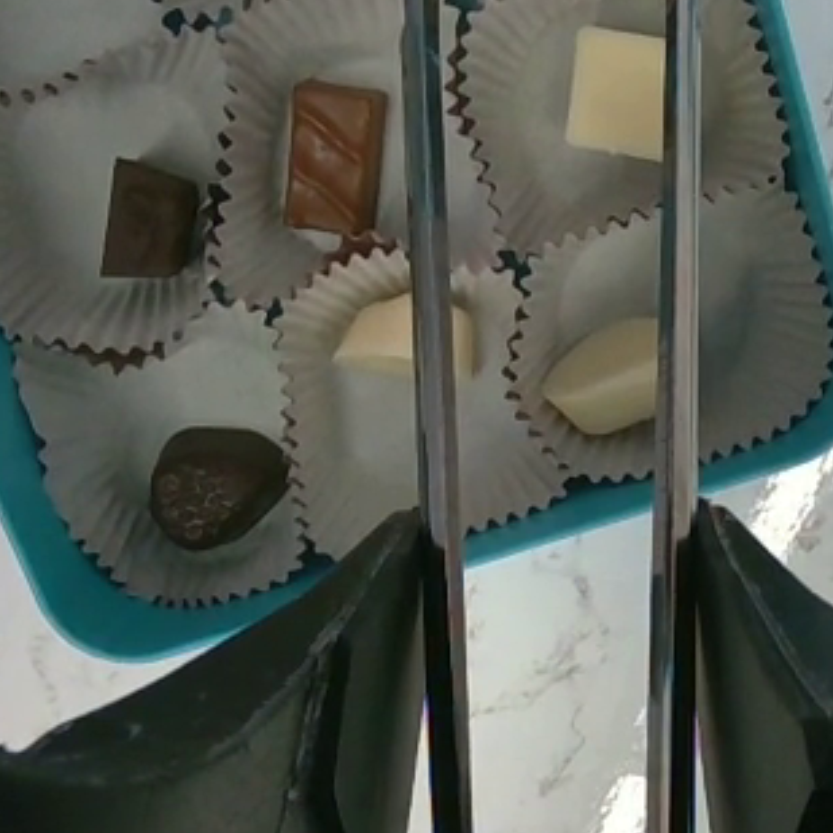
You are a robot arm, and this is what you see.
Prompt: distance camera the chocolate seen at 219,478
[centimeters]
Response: Approx. 25.9 cm

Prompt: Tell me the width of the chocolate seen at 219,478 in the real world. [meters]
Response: Approx. 0.032 m

